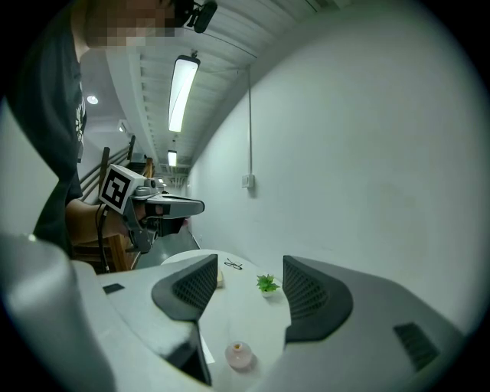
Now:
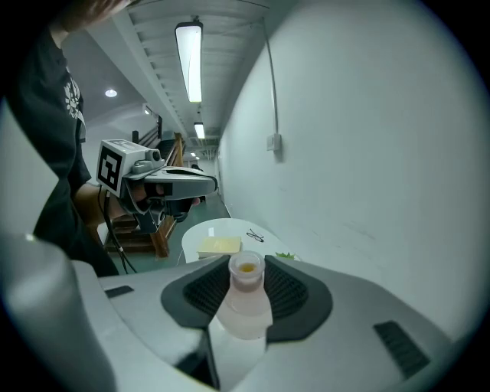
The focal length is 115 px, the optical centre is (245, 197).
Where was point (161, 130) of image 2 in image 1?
[131, 151]
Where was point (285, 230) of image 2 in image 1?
[261, 256]
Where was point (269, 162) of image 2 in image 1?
[242, 197]
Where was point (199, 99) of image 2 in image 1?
[178, 130]
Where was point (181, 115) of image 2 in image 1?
[156, 140]
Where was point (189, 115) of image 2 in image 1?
[163, 142]
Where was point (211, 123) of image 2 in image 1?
[184, 153]
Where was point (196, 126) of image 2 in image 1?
[169, 154]
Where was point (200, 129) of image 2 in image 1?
[172, 157]
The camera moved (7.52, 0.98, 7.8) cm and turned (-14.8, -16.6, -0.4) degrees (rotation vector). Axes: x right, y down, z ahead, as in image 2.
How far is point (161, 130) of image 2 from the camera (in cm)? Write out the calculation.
Match in image 1: (131, 151)
Lens distortion: too large to triangulate
Depth ≈ 406.2 cm
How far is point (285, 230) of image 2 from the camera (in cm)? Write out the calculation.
Match in image 1: (261, 256)
Lens distortion: too large to triangulate
Depth ≈ 63.3 cm
